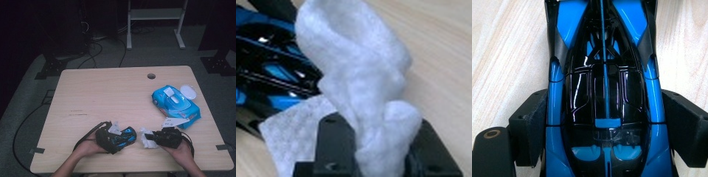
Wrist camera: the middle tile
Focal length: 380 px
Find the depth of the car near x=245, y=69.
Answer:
Approximately 196 mm.
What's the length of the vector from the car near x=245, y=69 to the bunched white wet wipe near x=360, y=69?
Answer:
Approximately 116 mm.
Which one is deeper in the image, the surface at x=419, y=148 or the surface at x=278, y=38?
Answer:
The surface at x=278, y=38.
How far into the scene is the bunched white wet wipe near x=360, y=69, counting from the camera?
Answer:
Approximately 97 mm.
